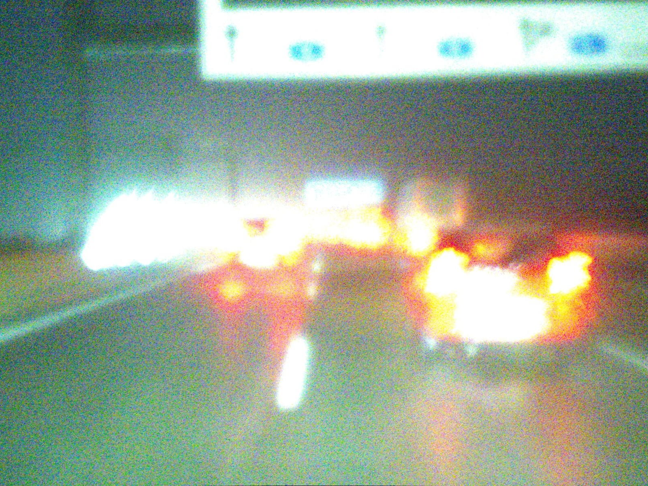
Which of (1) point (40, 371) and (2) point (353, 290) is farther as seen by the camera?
(2) point (353, 290)

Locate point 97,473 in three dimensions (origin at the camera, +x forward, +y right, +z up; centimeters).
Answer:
(832, -136, -137)

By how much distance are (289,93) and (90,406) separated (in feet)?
85.3

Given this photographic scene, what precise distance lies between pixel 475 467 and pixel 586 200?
28763 millimetres

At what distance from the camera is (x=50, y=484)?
7.98 metres

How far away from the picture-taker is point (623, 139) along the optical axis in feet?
120

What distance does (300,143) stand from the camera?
3661cm

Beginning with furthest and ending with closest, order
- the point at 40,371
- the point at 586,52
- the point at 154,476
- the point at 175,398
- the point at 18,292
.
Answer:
the point at 586,52, the point at 18,292, the point at 40,371, the point at 175,398, the point at 154,476

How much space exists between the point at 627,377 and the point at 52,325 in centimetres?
1025

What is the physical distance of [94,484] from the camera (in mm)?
7915

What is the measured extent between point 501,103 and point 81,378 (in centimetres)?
2507

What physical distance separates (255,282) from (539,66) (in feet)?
30.6

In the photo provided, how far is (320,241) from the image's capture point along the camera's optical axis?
34766mm

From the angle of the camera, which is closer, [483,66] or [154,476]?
[154,476]

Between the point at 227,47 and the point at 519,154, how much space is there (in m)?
8.16

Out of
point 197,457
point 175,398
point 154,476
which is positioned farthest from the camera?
point 175,398

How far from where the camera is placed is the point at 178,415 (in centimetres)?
1088

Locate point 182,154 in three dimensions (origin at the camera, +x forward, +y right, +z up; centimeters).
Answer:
(3658, -374, 232)

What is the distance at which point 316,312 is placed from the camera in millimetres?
36782

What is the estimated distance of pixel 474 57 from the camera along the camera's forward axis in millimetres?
36361

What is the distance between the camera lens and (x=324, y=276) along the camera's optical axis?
34772mm

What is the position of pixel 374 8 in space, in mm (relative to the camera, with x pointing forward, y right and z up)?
(36351, 1325, 6100)

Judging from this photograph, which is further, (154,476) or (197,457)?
(197,457)
